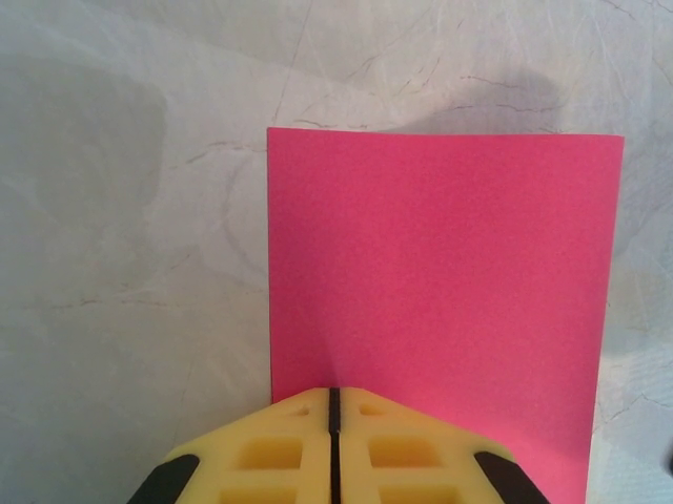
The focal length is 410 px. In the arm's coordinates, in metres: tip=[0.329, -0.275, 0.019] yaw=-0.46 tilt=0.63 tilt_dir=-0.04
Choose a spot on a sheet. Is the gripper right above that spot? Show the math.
Sheet: pixel (442, 273)
Going straight down, the gripper lands at: (329, 405)
Offset right in the image ≈ 0.027 m
Offset up in the image ≈ 0.029 m
Image right, in the arm's axes = (cos(yaw), sin(yaw)) = (cos(-0.46), sin(-0.46)) = (0.896, -0.444)
Image up, in the arm's axes = (-sin(yaw), cos(yaw)) = (0.444, 0.896)
Move = offset right * image right + offset up * image up = 0.027 * (0.896, -0.444) + 0.029 * (0.444, 0.896) = (0.037, 0.014) m
New position = tip + move = (0.329, -0.275) + (0.037, 0.014) = (0.366, -0.261) m
Distance to move = sqrt(0.037^2 + 0.014^2) = 0.040 m
Lined up (within 0.02 m)? 0.040 >= 0.02, so no
